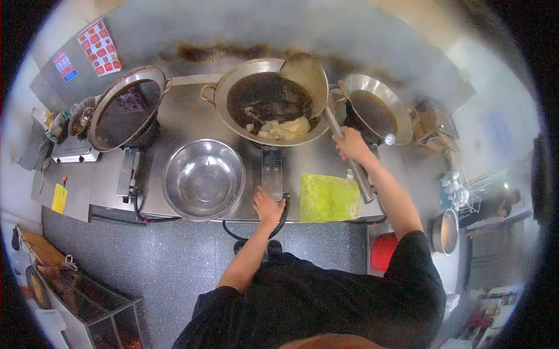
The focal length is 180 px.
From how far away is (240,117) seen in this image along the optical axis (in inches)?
25.13

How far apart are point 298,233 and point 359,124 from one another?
3.618 ft

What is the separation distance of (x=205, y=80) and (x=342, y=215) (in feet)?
3.283

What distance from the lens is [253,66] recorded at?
2.275ft

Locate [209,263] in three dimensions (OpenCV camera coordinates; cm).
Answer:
(-52.4, 74.2, 134.8)

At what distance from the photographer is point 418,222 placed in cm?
32.6

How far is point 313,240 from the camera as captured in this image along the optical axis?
1536mm

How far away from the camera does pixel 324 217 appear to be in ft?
2.534

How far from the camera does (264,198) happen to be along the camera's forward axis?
670 mm

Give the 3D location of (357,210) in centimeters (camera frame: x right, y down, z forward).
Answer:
(42.8, 16.4, 80.4)

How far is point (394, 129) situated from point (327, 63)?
0.503 meters

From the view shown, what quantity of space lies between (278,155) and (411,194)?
983 mm

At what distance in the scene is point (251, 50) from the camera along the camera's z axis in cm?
72.7

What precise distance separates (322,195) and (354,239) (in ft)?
3.653

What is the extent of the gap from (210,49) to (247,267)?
104.6 cm

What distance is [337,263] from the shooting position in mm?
1471

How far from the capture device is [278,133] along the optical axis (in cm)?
63.9

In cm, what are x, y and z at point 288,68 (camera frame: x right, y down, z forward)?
(8.3, -50.2, 71.7)
